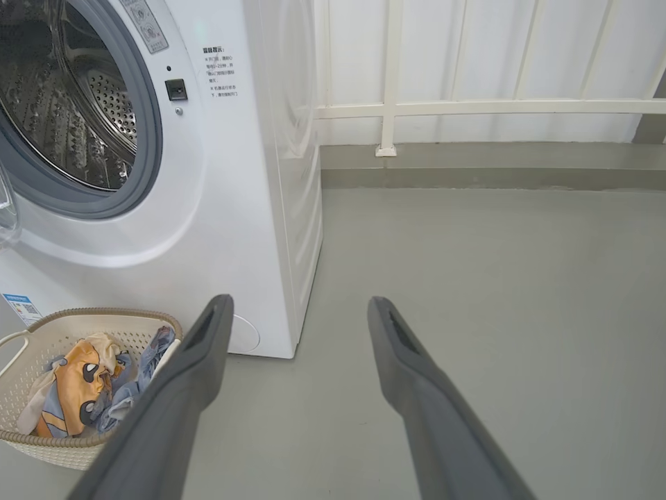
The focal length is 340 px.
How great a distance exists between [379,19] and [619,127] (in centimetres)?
87.3

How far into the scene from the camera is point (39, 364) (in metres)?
0.516

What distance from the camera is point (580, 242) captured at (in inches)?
36.15

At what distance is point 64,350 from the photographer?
0.549 metres

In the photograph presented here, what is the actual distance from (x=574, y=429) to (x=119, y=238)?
0.725m

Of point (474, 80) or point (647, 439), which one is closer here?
point (647, 439)

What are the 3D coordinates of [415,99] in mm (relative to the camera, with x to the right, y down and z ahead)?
(270, -500, 1185)

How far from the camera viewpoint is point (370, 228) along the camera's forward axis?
39.40 inches

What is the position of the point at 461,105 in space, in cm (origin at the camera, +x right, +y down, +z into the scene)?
(40.5, -46.0, 114.8)

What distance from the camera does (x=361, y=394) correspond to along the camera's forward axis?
0.571 meters

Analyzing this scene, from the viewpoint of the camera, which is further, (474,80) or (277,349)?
(474,80)

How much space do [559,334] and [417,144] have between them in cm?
87.5

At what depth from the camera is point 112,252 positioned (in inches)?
20.10

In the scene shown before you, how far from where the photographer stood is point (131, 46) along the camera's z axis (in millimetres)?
339

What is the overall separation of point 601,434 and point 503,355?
0.537 feet

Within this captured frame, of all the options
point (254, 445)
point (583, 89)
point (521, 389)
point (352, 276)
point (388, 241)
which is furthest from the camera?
point (583, 89)

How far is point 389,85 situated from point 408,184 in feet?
1.053

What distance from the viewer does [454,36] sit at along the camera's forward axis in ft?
3.521

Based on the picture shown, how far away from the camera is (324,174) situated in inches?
47.23

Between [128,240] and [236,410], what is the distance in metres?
0.319

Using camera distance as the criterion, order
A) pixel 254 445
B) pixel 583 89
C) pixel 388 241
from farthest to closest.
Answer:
1. pixel 583 89
2. pixel 388 241
3. pixel 254 445

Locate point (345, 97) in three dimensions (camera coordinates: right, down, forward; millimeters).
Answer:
(42, -517, 1183)

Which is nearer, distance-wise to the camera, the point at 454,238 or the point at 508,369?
the point at 508,369
